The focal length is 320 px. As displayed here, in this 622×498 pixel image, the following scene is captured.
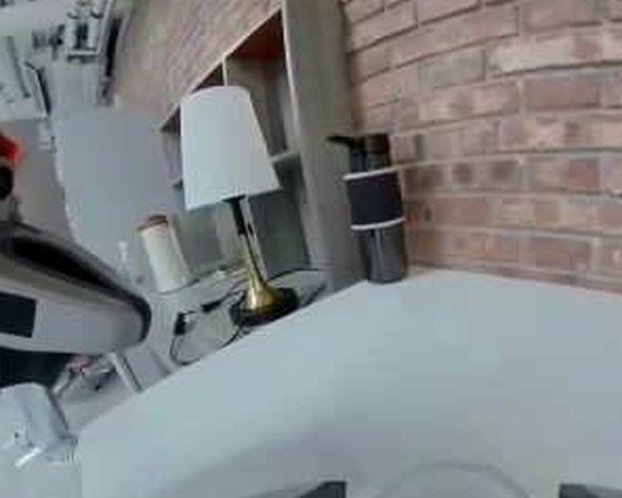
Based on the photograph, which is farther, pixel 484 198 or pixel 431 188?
pixel 431 188

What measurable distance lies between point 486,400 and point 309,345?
236 millimetres

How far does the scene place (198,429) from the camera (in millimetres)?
294

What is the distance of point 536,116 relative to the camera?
0.377 metres

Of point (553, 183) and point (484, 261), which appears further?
point (484, 261)

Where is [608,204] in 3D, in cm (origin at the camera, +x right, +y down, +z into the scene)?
(37.6, -8.8, 30.9)

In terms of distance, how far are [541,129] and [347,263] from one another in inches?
16.97

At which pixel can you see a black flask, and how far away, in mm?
(372, 211), 527 mm

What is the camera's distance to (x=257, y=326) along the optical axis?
22.14 inches

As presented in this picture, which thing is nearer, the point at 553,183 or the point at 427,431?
the point at 427,431

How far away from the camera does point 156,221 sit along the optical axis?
1.043 m

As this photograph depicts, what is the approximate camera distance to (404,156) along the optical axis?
0.593 m

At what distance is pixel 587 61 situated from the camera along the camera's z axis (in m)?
0.303

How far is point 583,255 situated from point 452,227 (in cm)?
23.3

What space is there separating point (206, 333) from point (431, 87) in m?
0.572

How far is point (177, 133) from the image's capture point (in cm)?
129.5

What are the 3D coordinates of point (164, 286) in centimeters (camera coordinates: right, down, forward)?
(-46.4, 10.1, 105.8)

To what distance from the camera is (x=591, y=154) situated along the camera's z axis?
321mm
